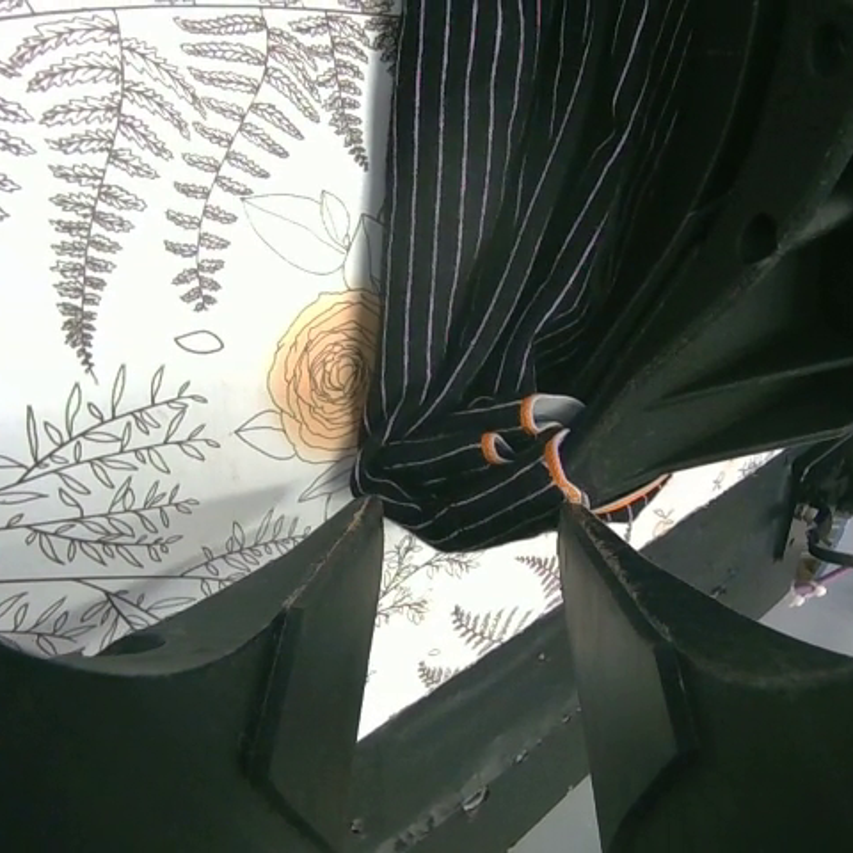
[request] Distance from the jaw tips to the garment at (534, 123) along the approach axis in mm? Reply in plain English.
[reply] Looks like 62 mm.
[request] Guess how far the fern-print table cover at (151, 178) is from the lens. (Unit: mm) Reply in plain English.
[reply] Somewhere near 117 mm.
[request] Compute the lateral displacement of the garment from the center of the fingertips. (Unit: mm) Reply in plain English.
[reply] Just about 13 mm to the right.
[request] For alignment with the fern-print table cover, would you move the gripper left or right? Reply in plain English.
[reply] Confirmed: left.
